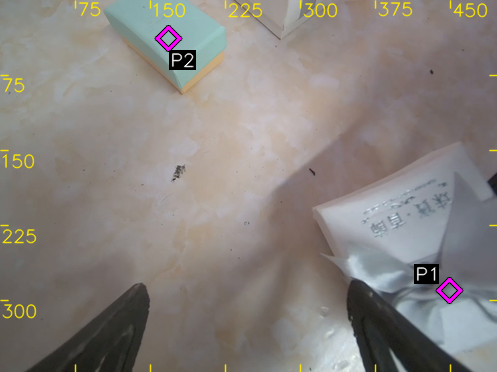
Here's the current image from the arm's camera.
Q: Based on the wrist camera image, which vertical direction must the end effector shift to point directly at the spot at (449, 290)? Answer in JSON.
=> {"value": "up"}
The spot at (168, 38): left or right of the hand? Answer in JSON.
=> {"value": "left"}
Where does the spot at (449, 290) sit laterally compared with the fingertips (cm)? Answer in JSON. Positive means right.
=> {"right_cm": 8.3}
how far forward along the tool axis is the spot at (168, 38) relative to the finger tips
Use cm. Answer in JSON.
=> {"value_cm": 11.2}
